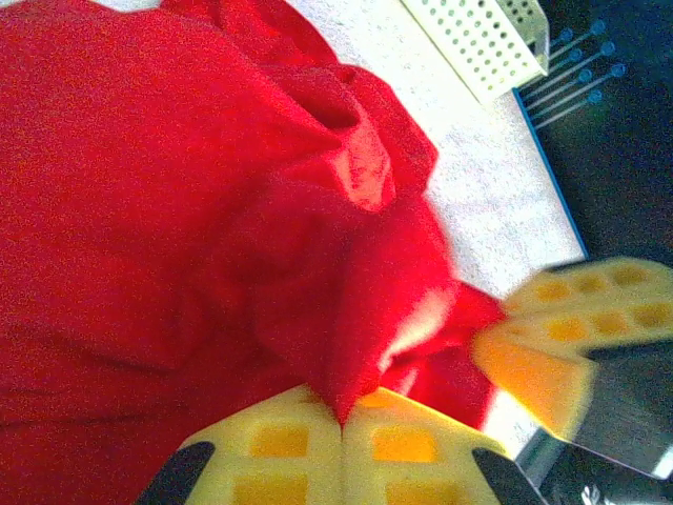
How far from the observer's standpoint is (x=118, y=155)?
145mm

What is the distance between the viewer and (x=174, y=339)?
0.493ft

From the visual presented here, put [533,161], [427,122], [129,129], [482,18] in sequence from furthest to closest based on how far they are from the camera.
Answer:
[533,161], [482,18], [427,122], [129,129]

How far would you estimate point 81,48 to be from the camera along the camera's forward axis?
139 mm

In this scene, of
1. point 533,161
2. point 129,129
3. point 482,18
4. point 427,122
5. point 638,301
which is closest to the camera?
point 638,301

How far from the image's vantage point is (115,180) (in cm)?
14.4

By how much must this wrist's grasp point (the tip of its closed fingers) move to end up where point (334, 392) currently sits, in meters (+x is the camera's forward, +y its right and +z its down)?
(-0.015, -0.002, -0.007)

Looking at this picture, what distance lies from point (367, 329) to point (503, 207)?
1.486ft

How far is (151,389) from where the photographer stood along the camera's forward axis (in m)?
0.145

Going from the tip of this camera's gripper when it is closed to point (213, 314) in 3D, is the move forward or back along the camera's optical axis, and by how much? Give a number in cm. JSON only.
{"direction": "forward", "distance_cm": 5.4}

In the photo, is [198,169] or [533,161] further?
[533,161]

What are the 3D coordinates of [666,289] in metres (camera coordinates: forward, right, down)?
(0.125, 0.102, 0.012)

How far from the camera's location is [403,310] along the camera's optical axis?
0.289 feet

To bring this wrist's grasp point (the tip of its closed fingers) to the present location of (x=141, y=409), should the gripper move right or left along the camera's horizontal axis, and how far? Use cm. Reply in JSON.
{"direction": "left", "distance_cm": 7.0}

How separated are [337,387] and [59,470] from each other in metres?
0.116

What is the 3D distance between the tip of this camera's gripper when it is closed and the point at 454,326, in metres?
0.065

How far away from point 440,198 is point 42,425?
34.9cm

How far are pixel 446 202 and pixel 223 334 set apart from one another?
306 mm

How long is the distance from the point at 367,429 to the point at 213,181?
0.125 meters

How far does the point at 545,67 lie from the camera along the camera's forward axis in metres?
0.500

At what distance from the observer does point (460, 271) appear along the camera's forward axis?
37.8 centimetres

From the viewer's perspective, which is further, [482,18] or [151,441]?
[482,18]

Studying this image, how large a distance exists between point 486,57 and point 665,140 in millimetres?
307

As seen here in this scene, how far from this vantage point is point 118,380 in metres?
0.143

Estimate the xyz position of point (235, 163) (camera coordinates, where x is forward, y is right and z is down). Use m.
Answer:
(0.169, -0.042, -0.037)

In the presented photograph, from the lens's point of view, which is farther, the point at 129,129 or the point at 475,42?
the point at 475,42

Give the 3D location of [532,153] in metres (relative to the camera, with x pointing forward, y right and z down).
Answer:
(0.622, 0.300, -0.151)
